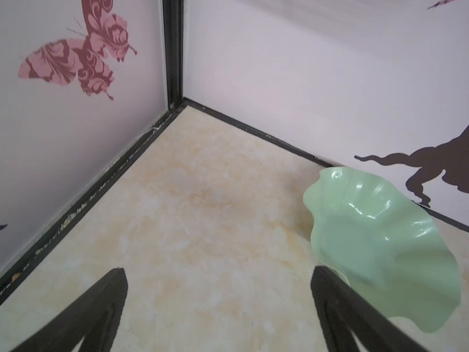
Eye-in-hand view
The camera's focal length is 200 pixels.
1. Tell me the sideways distance I'd have to cover to line up with the pale green bowl @ x=375, y=238. In centimetres, please. No need to be exact.
right: 30cm
2. How far forward, along the gripper's axis, is the pale green bowl @ x=375, y=238 from the tips of the jaws, in centimetres? No need to be exact.
20cm
